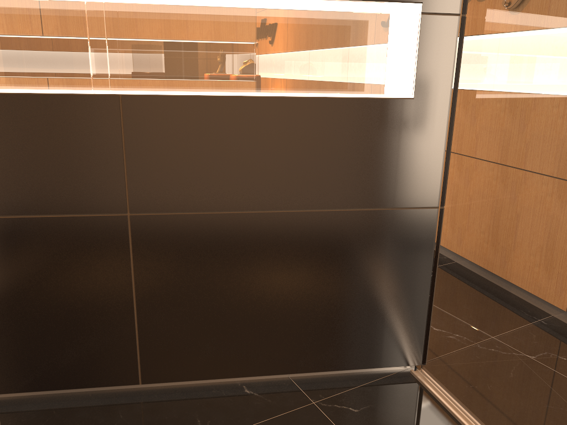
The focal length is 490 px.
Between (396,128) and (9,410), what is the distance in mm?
2237

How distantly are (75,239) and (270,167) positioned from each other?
3.04 feet

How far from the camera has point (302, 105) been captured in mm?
2164

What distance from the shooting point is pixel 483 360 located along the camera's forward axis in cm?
216

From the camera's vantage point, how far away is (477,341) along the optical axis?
86.3 inches

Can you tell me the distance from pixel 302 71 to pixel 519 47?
0.85 meters

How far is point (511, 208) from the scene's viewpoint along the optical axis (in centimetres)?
195

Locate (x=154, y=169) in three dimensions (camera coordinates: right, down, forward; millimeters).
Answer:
(-565, -190, 2148)

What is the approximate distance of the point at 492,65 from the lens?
78.3 inches

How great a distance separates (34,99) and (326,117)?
4.01 ft

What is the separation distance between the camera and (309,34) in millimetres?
2090

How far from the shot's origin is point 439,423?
228 cm

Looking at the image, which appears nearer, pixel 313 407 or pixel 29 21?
pixel 29 21

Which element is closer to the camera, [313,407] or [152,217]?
[152,217]

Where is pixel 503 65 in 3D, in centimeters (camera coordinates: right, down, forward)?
(87, -58, 193)

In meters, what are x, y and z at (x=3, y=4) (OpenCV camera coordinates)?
(-1.08, -0.80, 1.90)

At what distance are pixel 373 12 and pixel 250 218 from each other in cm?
105

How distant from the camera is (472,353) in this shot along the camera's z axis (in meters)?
2.23

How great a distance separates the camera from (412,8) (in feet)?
6.96

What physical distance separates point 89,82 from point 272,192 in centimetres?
90

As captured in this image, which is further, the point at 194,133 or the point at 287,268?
the point at 287,268
